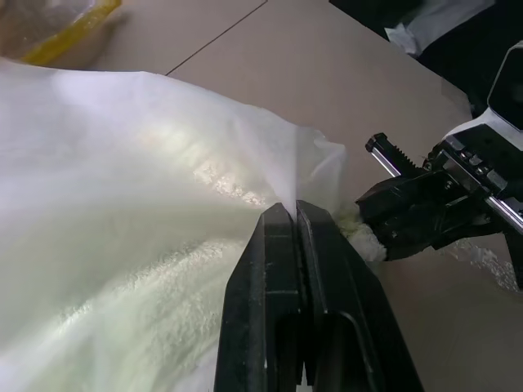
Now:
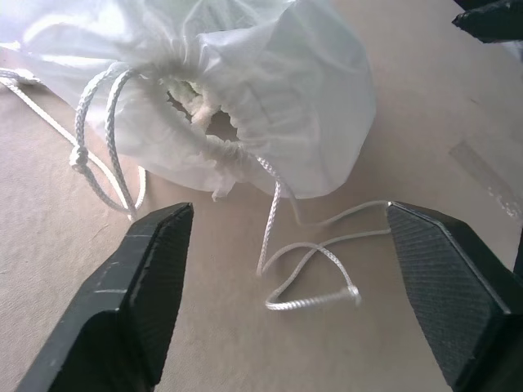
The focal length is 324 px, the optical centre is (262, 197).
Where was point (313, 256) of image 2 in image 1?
out of view
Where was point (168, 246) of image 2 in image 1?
on the gripper
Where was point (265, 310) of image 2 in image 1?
out of view
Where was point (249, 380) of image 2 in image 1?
out of view
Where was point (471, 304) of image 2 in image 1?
on the gripper
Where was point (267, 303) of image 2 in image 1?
out of view
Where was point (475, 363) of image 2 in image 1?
on the gripper
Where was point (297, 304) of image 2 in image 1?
out of view
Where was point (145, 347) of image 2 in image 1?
on the gripper
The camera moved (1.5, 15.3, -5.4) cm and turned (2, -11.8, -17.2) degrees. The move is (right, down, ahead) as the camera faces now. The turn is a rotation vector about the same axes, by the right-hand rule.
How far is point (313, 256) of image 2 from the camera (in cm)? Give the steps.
Same point in image 1: out of view, so can't triangulate
Estimated depth ≈ 19.0 cm
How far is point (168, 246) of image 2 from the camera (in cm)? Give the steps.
Same point in image 1: it moves with the camera, so can't triangulate
Estimated depth ≈ 7.7 cm
